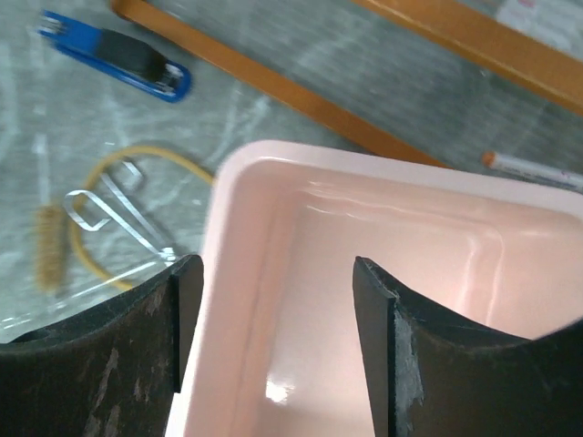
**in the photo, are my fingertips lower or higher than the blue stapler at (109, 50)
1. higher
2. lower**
2.

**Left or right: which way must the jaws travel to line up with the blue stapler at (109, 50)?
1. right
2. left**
2.

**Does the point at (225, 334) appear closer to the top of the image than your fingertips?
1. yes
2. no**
2.

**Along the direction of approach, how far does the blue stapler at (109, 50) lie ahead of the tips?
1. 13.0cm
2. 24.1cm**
2.

